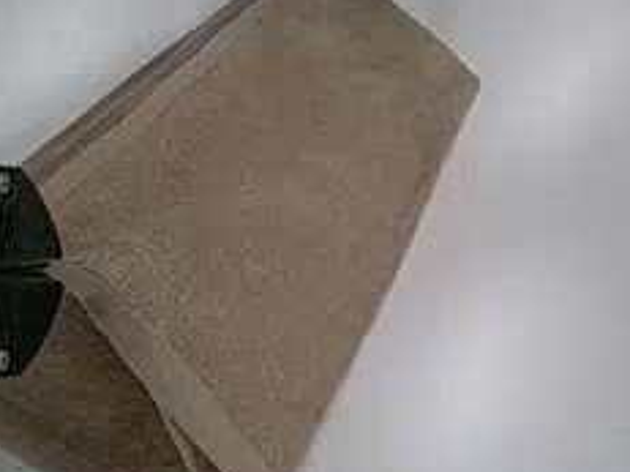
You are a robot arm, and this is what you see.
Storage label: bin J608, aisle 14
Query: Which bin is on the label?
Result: The label gives bin J608.
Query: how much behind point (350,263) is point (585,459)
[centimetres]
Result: 7.7 centimeters
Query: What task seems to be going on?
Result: Folding or handling cloth.
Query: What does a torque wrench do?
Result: It tightens a bolt or nut to a set amount of torque.
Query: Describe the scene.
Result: A brown, folded cloth that looks like a towel lies on a plain, pale surface. The black jaws of a gripper are at the left edge, right by the cloth. The image is rather blurry.
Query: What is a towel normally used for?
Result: It is normally used for drying things, such as hands or the body.
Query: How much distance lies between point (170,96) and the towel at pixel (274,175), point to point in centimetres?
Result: 7.1 centimeters
